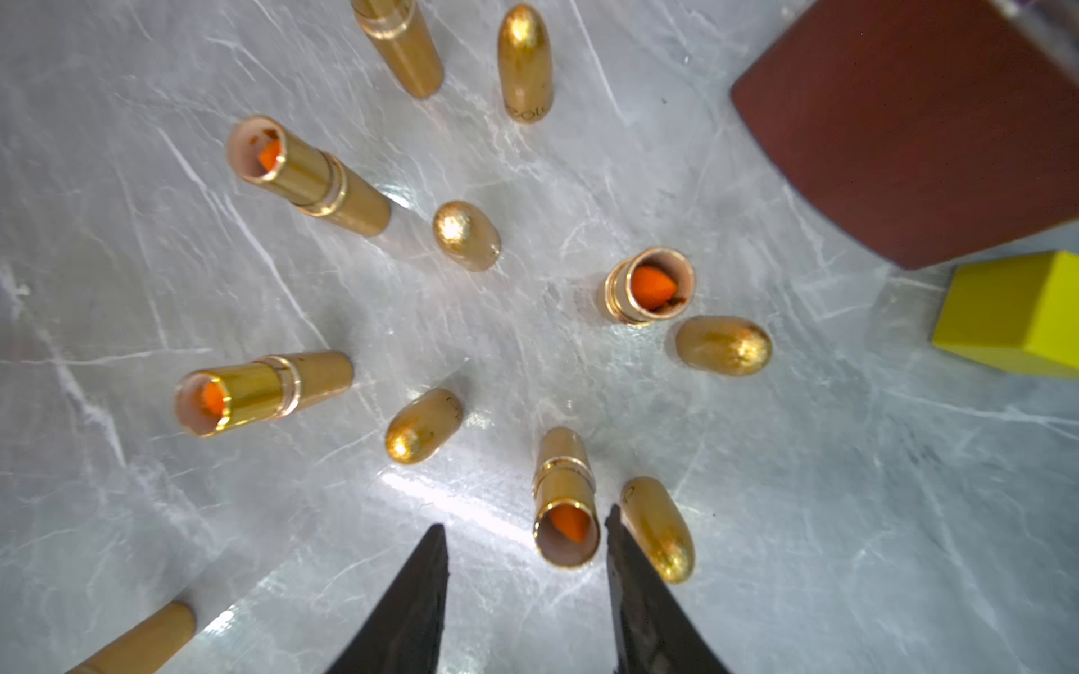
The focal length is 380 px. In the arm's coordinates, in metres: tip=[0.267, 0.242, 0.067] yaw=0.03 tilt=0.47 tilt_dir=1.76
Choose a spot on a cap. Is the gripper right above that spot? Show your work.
Cap: at (657, 528)
Where the gripper would land: (530, 544)
Offset right in the picture: about 0.038 m
Offset up in the picture: about -0.007 m, after correcting for the viewing angle (in raw pixels, the point is above the landing spot)
Picture right, in the arm's axes = (cos(yaw), sin(yaw)) = (cos(0.03), sin(0.03)) = (1.000, 0.030)
Picture up, in the arm's axes = (-sin(yaw), cos(yaw)) = (-0.030, 1.000)
Move = offset right * picture right + offset up * picture up = 0.038 * (1.000, 0.030) + (-0.007) * (-0.030, 1.000) = (0.038, -0.006) m
Goal = tip + move = (0.267, 0.242) + (0.038, -0.006) = (0.305, 0.236) m
Distance to move = sqrt(0.038^2 + (-0.006)^2) = 0.038 m
Lined up (within 0.02 m)? 0.038 >= 0.02, so no
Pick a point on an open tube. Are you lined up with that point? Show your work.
Open tube: at (566, 495)
Where the gripper would land: (530, 544)
Offset right in the picture: about 0.008 m
Offset up in the picture: about 0.013 m
Picture right, in the arm's axes = (cos(yaw), sin(yaw)) = (cos(0.03), sin(0.03)) = (1.000, 0.030)
Picture up, in the arm's axes = (-sin(yaw), cos(yaw)) = (-0.030, 1.000)
Move = offset right * picture right + offset up * picture up = 0.008 * (1.000, 0.030) + 0.013 * (-0.030, 1.000) = (0.008, 0.013) m
Goal = tip + move = (0.267, 0.242) + (0.008, 0.013) = (0.275, 0.255) m
Distance to move = sqrt(0.008^2 + 0.013^2) = 0.015 m
Lined up (within 0.02 m)? 0.015 < 0.02, so yes
